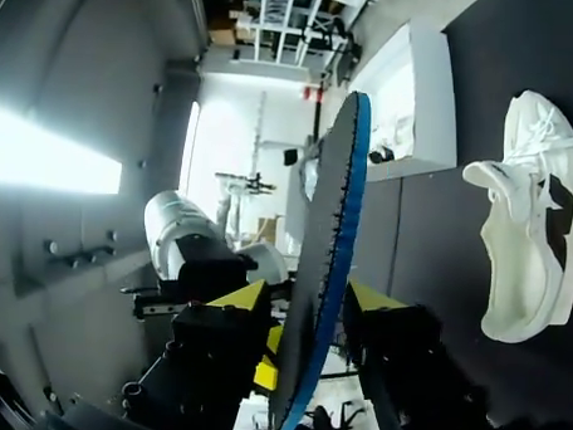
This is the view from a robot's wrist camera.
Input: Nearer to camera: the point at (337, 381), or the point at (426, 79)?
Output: The point at (426, 79).
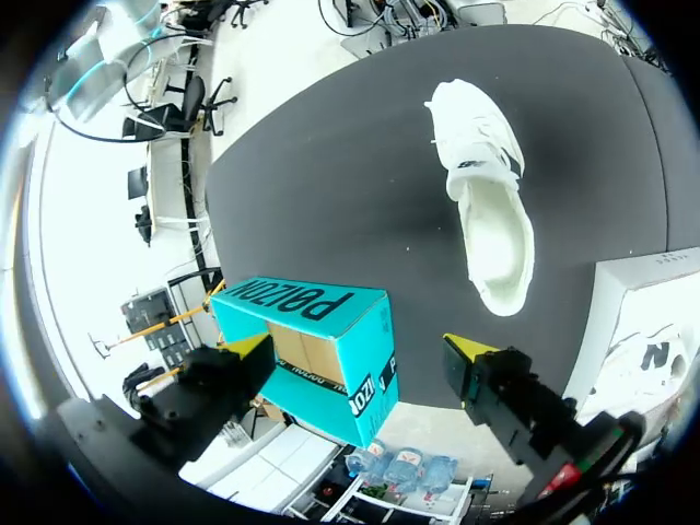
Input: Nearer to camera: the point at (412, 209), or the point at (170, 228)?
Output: The point at (412, 209).
